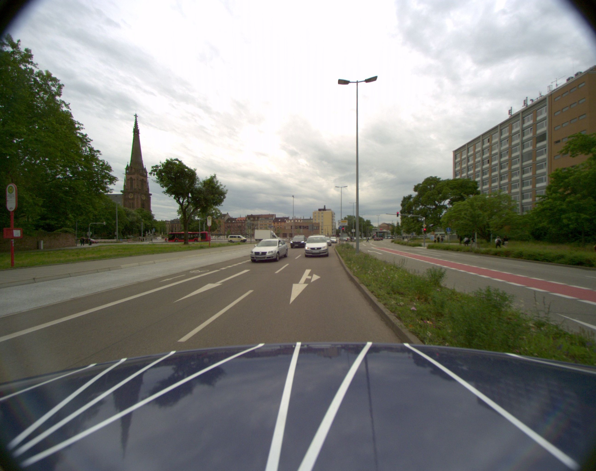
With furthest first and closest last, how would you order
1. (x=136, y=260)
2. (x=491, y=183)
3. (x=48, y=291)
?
1. (x=491, y=183)
2. (x=136, y=260)
3. (x=48, y=291)

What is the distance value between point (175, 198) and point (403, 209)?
2674 inches

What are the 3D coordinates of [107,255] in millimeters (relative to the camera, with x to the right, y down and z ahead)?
(-13397, 1232, 14639)

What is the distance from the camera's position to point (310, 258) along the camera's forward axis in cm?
1542

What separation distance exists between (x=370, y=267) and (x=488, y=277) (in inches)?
186

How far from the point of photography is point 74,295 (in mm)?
6587

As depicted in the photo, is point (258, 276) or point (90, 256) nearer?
point (258, 276)

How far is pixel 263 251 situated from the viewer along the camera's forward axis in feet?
42.8

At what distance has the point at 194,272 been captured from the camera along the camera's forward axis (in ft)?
34.5

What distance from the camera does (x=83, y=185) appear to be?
89.6 ft

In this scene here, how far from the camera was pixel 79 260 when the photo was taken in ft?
38.1

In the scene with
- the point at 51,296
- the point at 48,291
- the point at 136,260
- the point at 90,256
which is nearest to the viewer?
the point at 51,296

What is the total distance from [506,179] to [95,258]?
95.5 m

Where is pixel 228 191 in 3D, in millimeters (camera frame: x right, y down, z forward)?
(-10193, -6613, 30169)

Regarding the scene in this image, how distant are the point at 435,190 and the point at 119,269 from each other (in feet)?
231

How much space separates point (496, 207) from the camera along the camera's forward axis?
29.6 metres

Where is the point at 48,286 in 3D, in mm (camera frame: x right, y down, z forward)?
(-8888, 1723, 7413)

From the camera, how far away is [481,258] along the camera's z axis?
57.6ft

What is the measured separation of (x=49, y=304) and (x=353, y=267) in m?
10.4

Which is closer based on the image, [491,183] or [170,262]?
[170,262]

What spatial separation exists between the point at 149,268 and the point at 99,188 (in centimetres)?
3008

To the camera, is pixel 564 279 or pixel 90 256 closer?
pixel 564 279

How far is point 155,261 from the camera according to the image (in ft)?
42.4
